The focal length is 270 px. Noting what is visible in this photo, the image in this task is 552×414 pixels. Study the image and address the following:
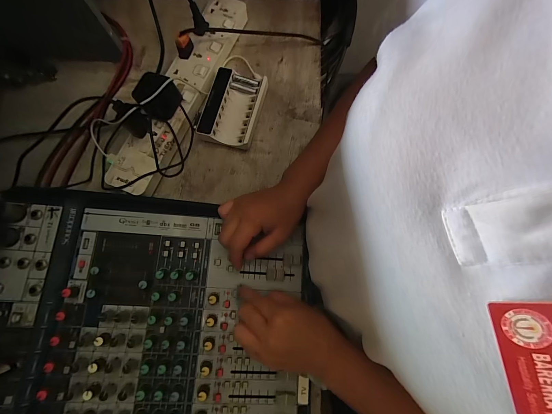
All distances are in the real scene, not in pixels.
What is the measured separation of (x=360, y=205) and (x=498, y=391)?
4.22 inches

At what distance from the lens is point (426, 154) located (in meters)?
0.138

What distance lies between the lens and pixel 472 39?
0.131m

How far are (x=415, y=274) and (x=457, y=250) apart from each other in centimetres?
2.3

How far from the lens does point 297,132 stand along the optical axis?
0.441 meters

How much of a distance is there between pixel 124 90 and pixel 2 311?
35.9cm

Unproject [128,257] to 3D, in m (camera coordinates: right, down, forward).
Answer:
(-0.178, 0.062, 0.327)

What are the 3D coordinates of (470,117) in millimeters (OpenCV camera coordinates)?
(91, -42, 126)

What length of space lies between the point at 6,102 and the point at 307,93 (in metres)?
0.510

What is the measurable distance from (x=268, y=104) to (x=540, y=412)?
0.442 meters

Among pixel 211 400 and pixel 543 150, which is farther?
pixel 211 400

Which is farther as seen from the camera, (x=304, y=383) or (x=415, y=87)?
(x=304, y=383)

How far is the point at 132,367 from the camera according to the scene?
0.979 ft

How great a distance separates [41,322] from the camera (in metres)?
0.295

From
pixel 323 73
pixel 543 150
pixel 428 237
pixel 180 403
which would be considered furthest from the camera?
pixel 323 73

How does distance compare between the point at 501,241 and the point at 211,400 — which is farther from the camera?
the point at 211,400

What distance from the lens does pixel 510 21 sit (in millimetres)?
123

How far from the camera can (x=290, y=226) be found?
319mm

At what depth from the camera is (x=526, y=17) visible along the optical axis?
12.0 centimetres

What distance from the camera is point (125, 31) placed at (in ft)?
1.577

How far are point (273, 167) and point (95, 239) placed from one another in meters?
0.258

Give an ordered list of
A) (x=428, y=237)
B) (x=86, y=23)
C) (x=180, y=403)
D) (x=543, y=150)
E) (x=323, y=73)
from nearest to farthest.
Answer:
(x=543, y=150) < (x=428, y=237) < (x=180, y=403) < (x=86, y=23) < (x=323, y=73)

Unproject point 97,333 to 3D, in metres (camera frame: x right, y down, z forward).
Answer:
(-0.201, 0.142, 0.304)
